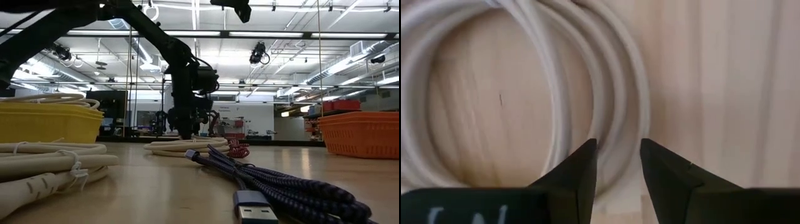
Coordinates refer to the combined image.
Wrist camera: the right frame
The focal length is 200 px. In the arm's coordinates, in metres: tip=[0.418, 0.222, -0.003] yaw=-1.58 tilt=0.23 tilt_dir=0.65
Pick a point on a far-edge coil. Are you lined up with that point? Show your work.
Far-edge coil: pixel (536, 87)
Where the gripper would land: (620, 148)
Offset right in the picture ≈ -0.045 m
Offset up in the picture ≈ 0.033 m
Picture right, in the arm's axes = (cos(yaw), sin(yaw)) = (cos(-1.58), sin(-1.58)) = (-0.009, -1.000)
Picture up, in the arm's axes = (-sin(yaw), cos(yaw)) = (1.000, -0.009)
Move = offset right × picture right + offset up × picture up = -0.045 × (-0.009, -1.000) + 0.033 × (1.000, -0.009) = (0.033, 0.045) m
New position = tip + move = (0.418, 0.222) + (0.033, 0.045) = (0.451, 0.267) m
Length of the move = √(0.033² + 0.045²) = 0.056 m
Lined up (within 0.02 m)? 0.056 ≥ 0.02, so no
